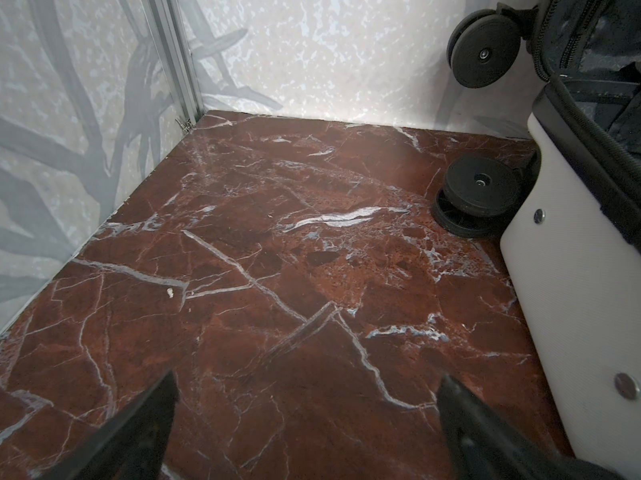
(1) How far must the fingertips go to be at the wheel seen at (484,52)?
A: 32.6 centimetres B: 70.7 centimetres C: 7.0 centimetres D: 15.1 centimetres
Solution: A: 32.6 centimetres
(2) How far in front of the tool tip does the suitcase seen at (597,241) sit along the gripper's pointing direction, ignoring sideways offset?
A: 3.7 centimetres B: 5.3 centimetres
Solution: B: 5.3 centimetres
(3) Is the target, the suitcase, left or right of where the fingers are?
A: left B: right
Solution: B: right
(4) How much do I need to move up or down, in my own frame, to center the gripper on the suitcase?
A: 2.8 centimetres down B: 2.8 centimetres up
Solution: B: 2.8 centimetres up
